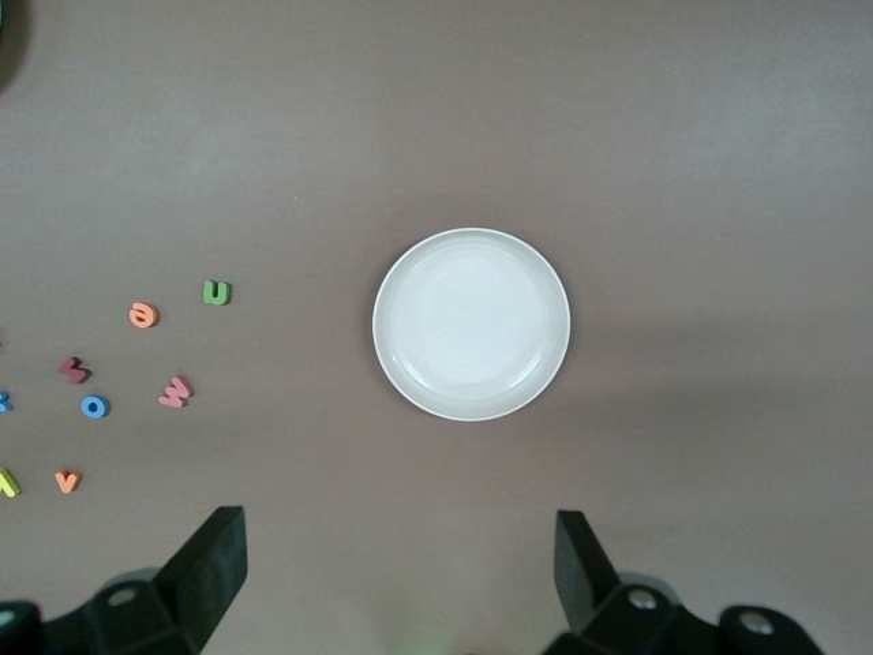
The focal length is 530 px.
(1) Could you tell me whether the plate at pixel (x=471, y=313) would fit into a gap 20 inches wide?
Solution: yes
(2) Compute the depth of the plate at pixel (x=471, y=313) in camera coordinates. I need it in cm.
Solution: Its depth is about 54.6 centimeters.
